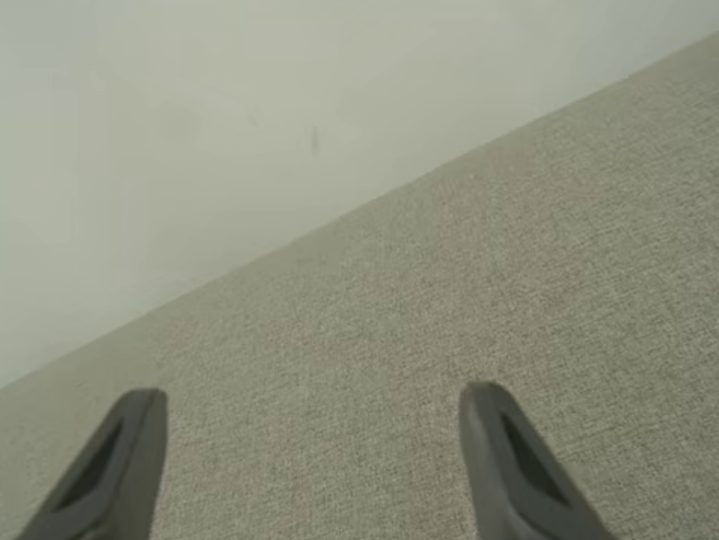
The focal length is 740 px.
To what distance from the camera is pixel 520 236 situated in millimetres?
311

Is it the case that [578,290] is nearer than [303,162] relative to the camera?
Yes

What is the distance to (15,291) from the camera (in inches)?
25.40

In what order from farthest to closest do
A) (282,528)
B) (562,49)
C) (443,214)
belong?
(562,49)
(443,214)
(282,528)

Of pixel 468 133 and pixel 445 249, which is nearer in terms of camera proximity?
pixel 445 249

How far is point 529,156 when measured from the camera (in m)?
0.38

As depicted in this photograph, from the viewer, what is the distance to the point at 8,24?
1.790ft

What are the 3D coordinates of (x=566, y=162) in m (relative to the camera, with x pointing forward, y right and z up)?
(0.351, 0.094, 0.048)

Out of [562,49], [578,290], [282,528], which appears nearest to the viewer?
[282,528]

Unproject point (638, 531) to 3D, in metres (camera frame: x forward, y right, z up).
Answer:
(0.179, 0.071, -0.065)

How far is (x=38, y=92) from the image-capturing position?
567 millimetres

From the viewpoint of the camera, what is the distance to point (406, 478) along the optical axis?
22.8 cm

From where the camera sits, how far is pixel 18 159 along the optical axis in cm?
59.0

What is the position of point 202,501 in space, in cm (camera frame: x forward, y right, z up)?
(26.6, -5.8, -8.6)

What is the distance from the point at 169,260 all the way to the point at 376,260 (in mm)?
320

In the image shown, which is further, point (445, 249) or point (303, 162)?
point (303, 162)

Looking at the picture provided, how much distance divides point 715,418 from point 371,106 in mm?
413

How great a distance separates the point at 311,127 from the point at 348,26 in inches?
2.96

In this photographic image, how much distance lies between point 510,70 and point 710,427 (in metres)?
0.40

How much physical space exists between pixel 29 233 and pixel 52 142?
84 millimetres

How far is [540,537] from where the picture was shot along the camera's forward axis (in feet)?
0.26

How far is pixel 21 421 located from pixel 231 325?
0.474ft

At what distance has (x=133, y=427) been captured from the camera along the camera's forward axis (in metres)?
0.10
